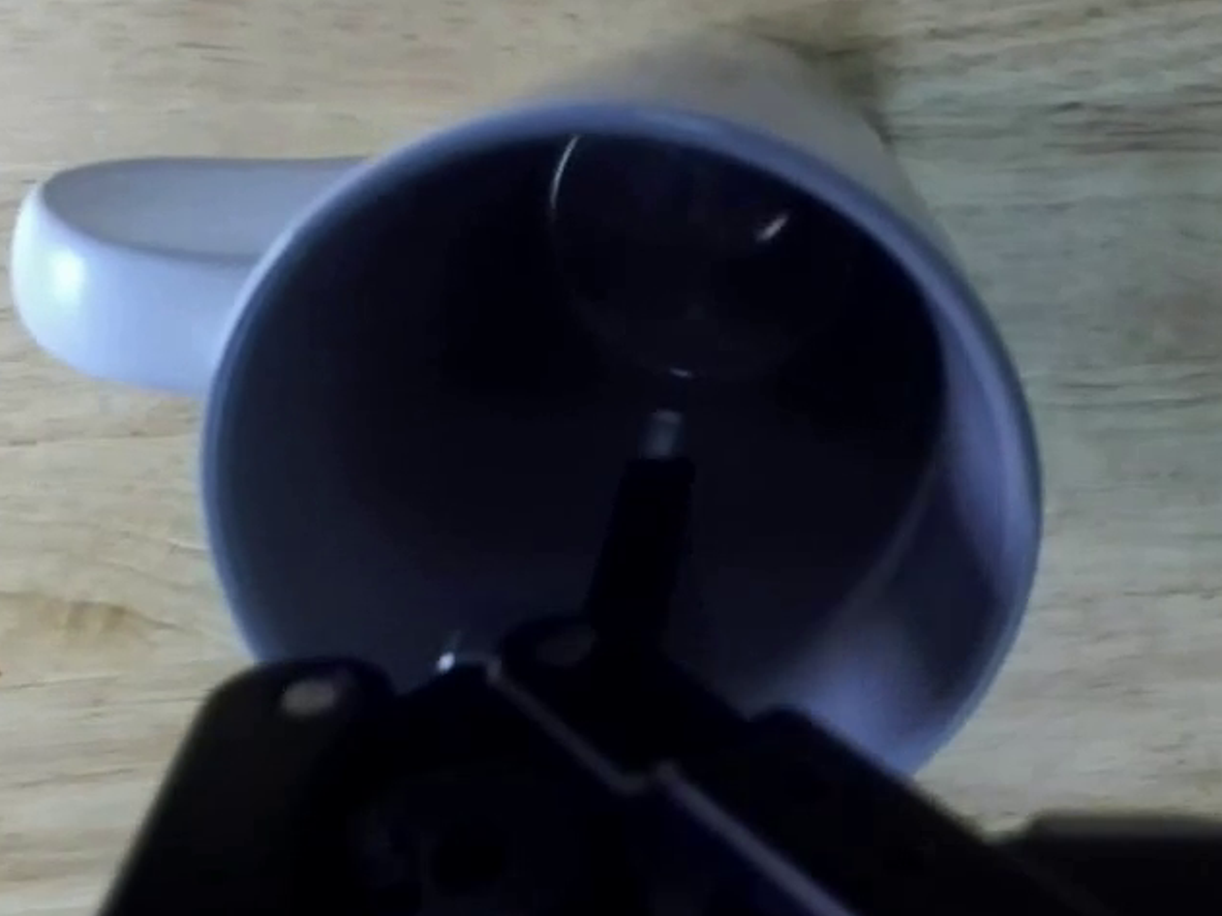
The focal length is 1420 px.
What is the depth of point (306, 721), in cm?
10.4
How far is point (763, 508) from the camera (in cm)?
22.0
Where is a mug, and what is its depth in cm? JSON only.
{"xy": [634, 270], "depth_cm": 26.3}
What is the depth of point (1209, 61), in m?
0.255
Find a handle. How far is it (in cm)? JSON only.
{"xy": [144, 235], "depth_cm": 16.5}
